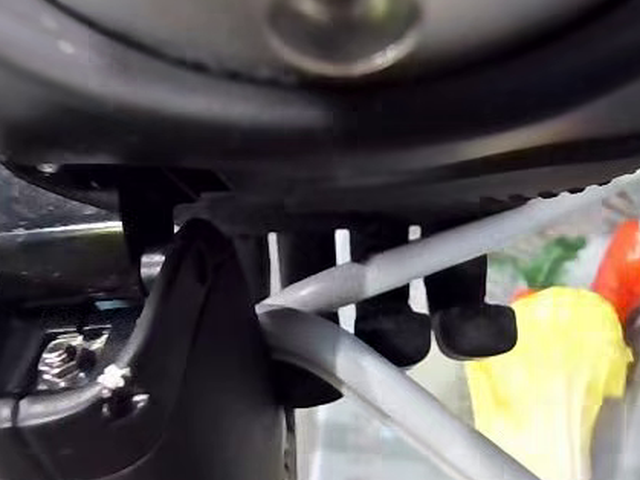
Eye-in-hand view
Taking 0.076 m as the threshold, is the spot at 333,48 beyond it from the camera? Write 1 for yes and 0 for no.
0
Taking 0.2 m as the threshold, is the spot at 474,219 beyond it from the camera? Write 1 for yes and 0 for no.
0
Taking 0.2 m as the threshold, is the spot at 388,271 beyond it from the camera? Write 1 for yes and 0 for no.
0
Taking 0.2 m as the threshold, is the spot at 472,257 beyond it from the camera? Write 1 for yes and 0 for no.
0
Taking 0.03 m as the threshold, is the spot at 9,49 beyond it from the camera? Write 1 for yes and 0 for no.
1
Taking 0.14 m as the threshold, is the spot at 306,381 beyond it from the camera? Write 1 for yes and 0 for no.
0
